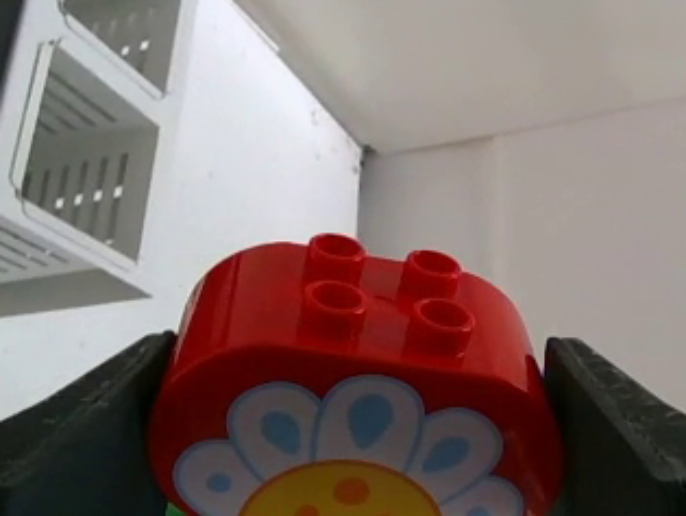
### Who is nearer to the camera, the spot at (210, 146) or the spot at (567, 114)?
The spot at (210, 146) is nearer the lens.

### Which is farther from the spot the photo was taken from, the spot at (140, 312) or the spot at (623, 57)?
That's the spot at (623, 57).

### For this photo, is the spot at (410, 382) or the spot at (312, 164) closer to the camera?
The nearer one is the spot at (410, 382).

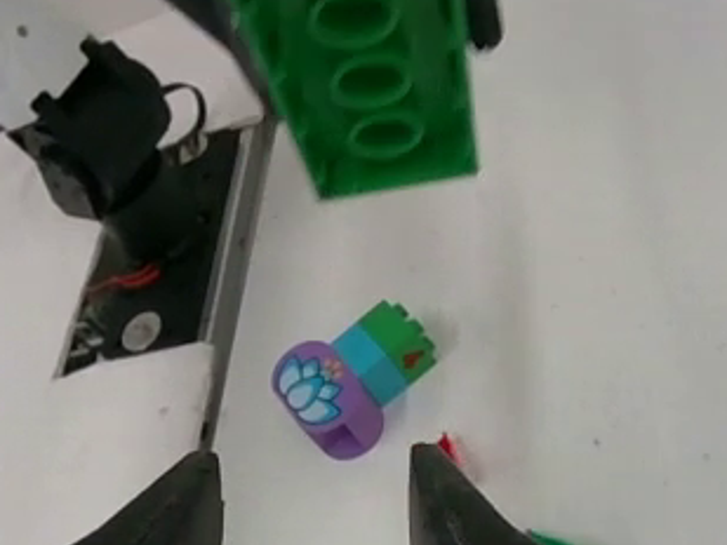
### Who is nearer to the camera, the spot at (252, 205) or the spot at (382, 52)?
The spot at (382, 52) is nearer the lens.

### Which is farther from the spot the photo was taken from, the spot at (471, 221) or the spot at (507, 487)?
That's the spot at (471, 221).

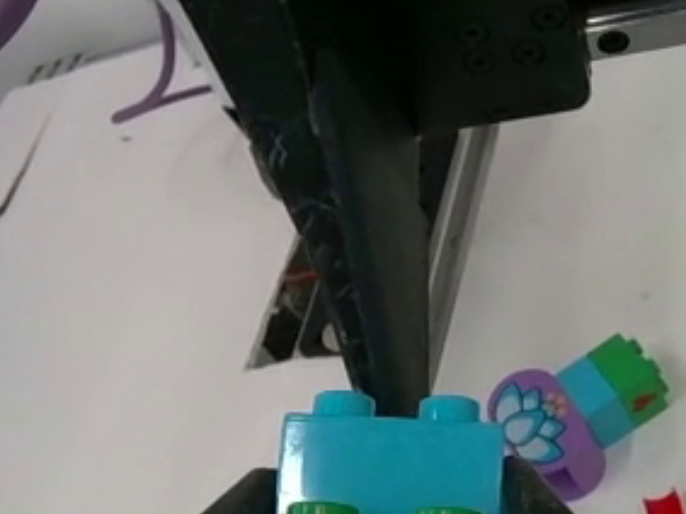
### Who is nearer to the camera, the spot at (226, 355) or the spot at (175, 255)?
The spot at (226, 355) is nearer the lens.

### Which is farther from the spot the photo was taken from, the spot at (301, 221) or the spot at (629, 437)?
That's the spot at (629, 437).

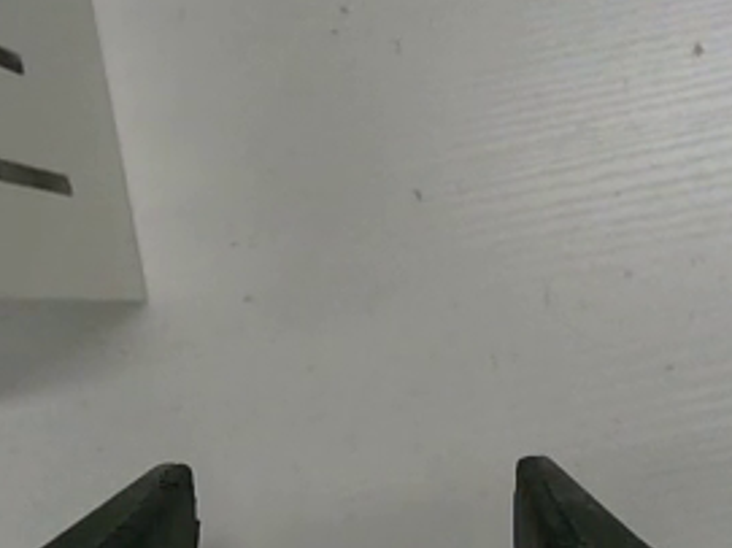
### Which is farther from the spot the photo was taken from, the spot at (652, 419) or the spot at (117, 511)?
That's the spot at (652, 419).

